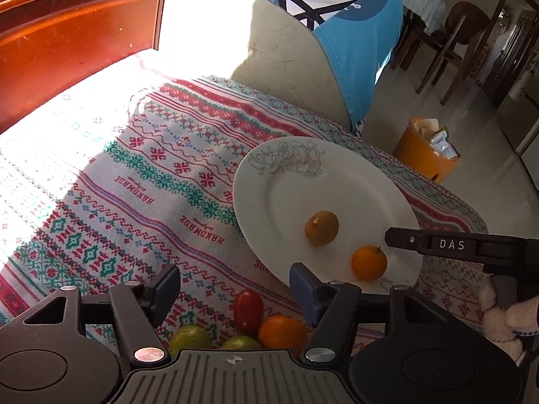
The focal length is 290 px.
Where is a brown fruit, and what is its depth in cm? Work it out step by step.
Pixel: (323, 225)
Edge pixels: (307, 238), (337, 217)
Size in the image = sqrt((337 - 307)^2 + (238 - 217)^2) = 37 px
True size ≈ 2.9 cm
Distance from the camera = focal length * true size / size in the image = 290 * 2.9 / 37 = 22.7 cm
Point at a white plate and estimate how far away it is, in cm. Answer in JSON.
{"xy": [288, 179], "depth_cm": 27.1}
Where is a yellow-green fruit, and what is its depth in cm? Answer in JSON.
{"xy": [190, 336], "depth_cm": 15.8}
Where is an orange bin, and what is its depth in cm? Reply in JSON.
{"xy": [414, 151], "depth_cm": 67.1}
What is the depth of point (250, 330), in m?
0.177
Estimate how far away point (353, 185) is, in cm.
28.6
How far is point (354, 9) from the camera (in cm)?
26.2
